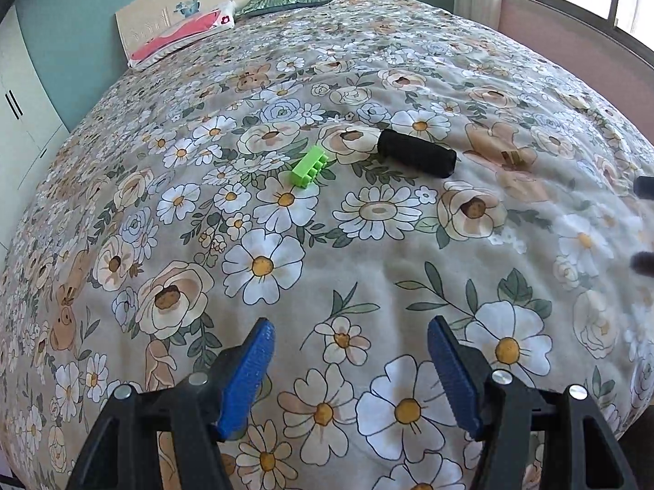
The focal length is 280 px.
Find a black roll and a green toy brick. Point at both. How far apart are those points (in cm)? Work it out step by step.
Black roll: at (417, 153), depth ≈ 27.6 cm
Green toy brick: at (310, 166), depth ≈ 28.0 cm
Difference in the image plane ≈ 11.3 cm
Depth difference = 28.0 - 27.6 = 0.4 cm
Distance = sqrt(difference in the image plane^2 + depth difference^2) = sqrt(11.3^2 + 0.4^2) = 11.3 cm
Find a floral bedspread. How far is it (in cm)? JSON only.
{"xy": [373, 268], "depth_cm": 22.9}
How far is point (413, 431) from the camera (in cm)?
15.8
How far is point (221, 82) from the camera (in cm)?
50.7
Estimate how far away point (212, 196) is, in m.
0.29
